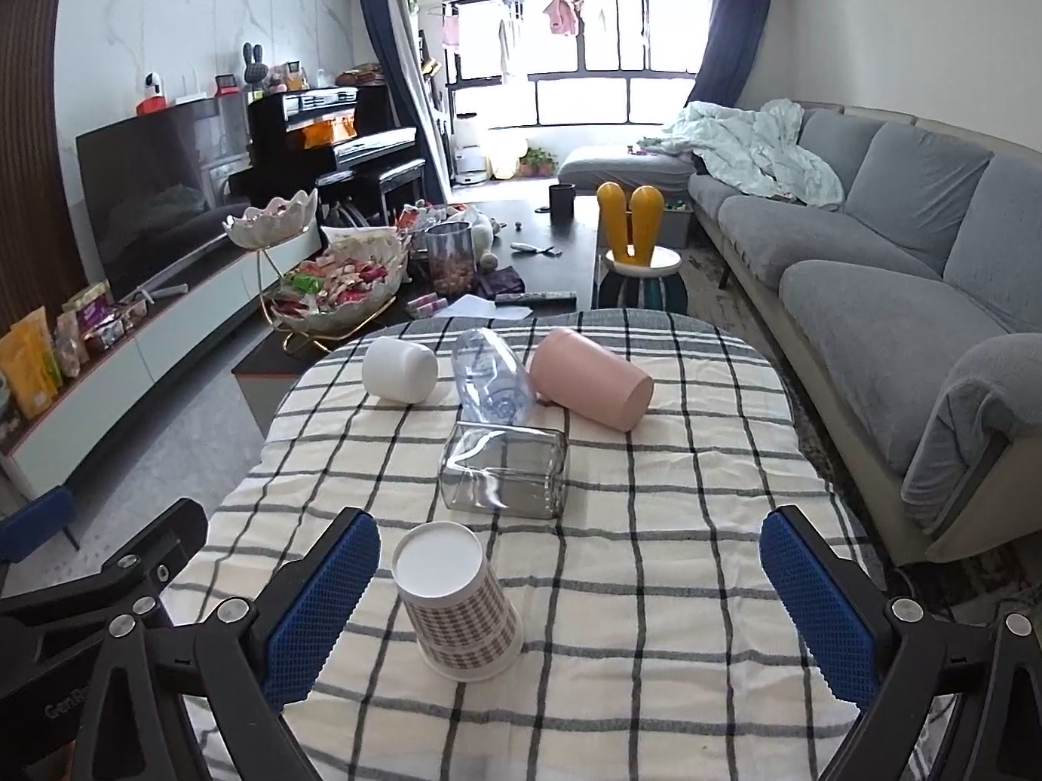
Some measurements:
I'd like to know the width of the pink cup at (572, 372). [mm] Leave out the unit. 67
What's the biggest dimension of the pink cup at (572, 372), in mm? Leave out the unit. 120
What is the distance between the camera and the checked paper cup at (464, 620), in mm? Leave out the unit. 220
